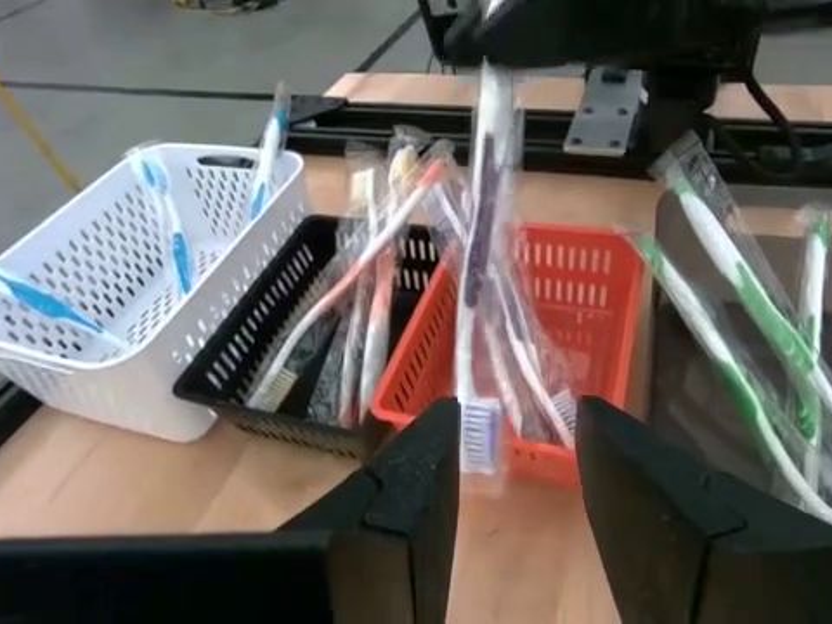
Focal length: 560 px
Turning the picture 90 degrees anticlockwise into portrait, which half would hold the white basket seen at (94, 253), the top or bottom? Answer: bottom
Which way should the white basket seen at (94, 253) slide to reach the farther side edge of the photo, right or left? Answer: right
